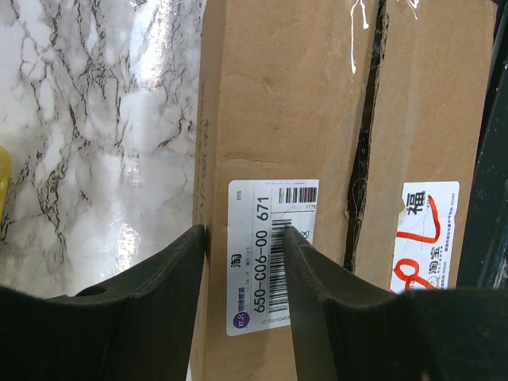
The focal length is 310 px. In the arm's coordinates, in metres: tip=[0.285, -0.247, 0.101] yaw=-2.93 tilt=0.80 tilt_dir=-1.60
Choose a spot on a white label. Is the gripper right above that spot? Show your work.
White label: pixel (265, 206)
Where the gripper would land: (242, 233)
Error right in the image ≈ 0.007 m
Error up in the image ≈ 0.015 m
Image right, in the arm's axes = (cos(yaw), sin(yaw)) = (cos(-2.93), sin(-2.93)) = (-0.978, -0.210)
Image up, in the arm's axes = (-sin(yaw), cos(yaw)) = (0.210, -0.978)
Move = error right × image right + error up × image up = 0.007 × (-0.978, -0.210) + 0.015 × (0.210, -0.978) = (-0.004, -0.016) m
Goal = tip + move = (0.285, -0.247) + (-0.004, -0.016) = (0.281, -0.263) m
Length of the move = √((-0.004)² + (-0.016)²) = 0.016 m
Lined up (within 0.02 m)? 0.016 < 0.02, so yes
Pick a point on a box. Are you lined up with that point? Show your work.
Box: pixel (282, 83)
Where the gripper would land: (242, 233)
Error right in the image ≈ 0.015 m
Error up in the image ≈ 0.067 m
Image right, in the arm's axes = (cos(yaw), sin(yaw)) = (cos(-2.93), sin(-2.93)) = (-0.978, -0.210)
Image up, in the arm's axes = (-sin(yaw), cos(yaw)) = (0.210, -0.978)
Move = error right × image right + error up × image up = 0.015 × (-0.978, -0.210) + 0.067 × (0.210, -0.978) = (-0.001, -0.069) m
Goal = tip + move = (0.285, -0.247) + (-0.001, -0.069) = (0.284, -0.316) m
Length of the move = √((-0.001)² + (-0.069)²) = 0.069 m
Lined up (within 0.02 m)? 0.069 ≥ 0.02, so no
